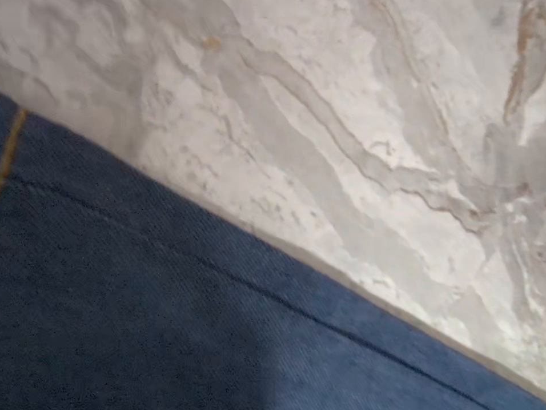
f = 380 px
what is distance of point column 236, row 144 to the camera approx. 4.1in
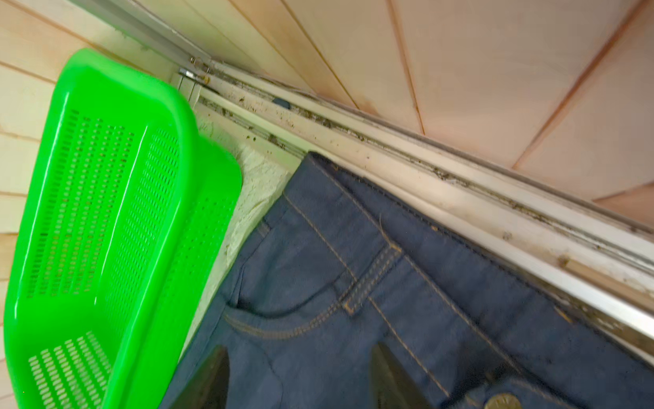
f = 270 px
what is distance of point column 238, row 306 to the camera approx. 10.0in
